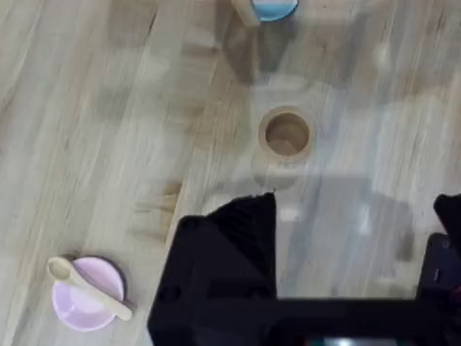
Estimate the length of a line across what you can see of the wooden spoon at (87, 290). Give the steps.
True size: about 10.7 cm
Edge pixels: (49, 259), (125, 320)
Size in pixels = sqrt((125 - 49)^2 + (320 - 259)^2) = 97 px
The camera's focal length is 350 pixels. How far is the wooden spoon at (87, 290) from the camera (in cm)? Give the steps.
Depth = focal length * true size / size in pixels = 350 * 10.7 / 97 = 38.6 cm
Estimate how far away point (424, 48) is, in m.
0.412
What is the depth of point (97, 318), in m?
0.381
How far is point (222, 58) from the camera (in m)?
0.416
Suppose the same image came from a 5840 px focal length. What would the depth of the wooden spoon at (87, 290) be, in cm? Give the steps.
Depth = focal length * true size / size in pixels = 5840 * 10.7 / 97 = 644.2 cm
